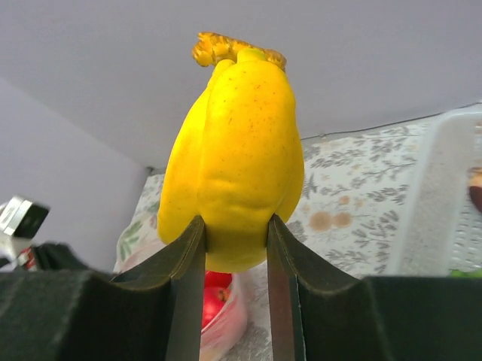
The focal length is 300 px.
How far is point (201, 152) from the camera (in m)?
0.12
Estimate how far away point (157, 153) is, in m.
0.90
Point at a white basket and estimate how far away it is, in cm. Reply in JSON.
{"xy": [437, 241], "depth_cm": 40.0}
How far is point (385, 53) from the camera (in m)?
0.45
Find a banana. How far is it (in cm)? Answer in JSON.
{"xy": [235, 171], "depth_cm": 11.7}
